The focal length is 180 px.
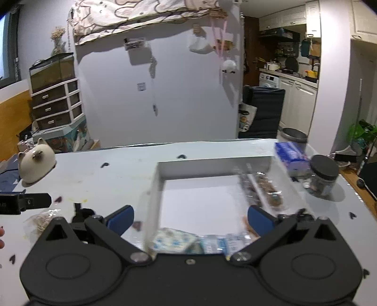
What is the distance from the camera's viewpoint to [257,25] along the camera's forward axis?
7.671 feet

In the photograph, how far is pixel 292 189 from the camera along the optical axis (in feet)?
1.170

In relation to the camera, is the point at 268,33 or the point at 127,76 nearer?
the point at 127,76

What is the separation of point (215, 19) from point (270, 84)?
2.005m

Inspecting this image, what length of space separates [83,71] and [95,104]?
0.882ft

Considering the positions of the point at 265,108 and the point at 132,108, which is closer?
the point at 132,108

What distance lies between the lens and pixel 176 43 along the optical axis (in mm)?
914

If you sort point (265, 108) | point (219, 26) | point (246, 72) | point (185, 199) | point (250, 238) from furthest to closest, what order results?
1. point (246, 72)
2. point (265, 108)
3. point (219, 26)
4. point (185, 199)
5. point (250, 238)

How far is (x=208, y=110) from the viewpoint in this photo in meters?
1.188

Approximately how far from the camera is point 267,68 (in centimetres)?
245.5

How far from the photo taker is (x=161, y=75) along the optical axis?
3.378 feet

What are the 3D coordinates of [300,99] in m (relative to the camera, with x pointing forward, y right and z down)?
(1.802, 1.362, -0.813)

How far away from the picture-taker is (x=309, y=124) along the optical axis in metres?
1.701

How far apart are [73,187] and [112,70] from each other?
890 mm

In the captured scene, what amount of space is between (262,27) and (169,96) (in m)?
2.724

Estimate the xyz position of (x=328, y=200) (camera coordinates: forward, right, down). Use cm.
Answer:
(36.1, 36.9, 10.1)

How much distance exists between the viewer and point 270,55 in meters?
2.645

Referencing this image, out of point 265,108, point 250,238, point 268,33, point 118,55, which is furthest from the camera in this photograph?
point 268,33

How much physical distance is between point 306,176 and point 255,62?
314.6 cm

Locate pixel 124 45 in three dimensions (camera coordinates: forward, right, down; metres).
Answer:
(0.860, -0.426, -0.744)

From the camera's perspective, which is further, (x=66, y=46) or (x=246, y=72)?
(x=246, y=72)

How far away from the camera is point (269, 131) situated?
138.1 centimetres

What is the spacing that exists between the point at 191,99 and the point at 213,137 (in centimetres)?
34.1
